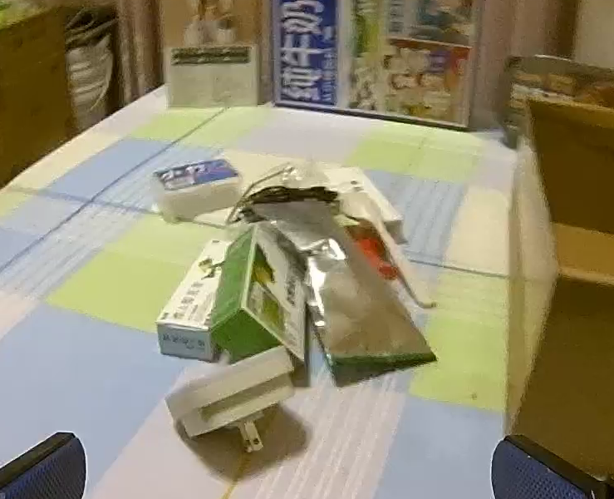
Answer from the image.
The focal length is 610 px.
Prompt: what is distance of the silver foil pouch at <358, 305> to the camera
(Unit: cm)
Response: 41.4

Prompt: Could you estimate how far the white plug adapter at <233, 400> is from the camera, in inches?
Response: 12.2

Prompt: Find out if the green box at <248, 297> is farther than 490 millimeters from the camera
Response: No

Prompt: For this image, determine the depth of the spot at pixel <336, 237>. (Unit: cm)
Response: 44.9

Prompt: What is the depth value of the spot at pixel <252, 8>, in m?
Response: 0.801

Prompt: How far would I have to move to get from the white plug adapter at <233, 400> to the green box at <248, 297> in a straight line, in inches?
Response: 3.2

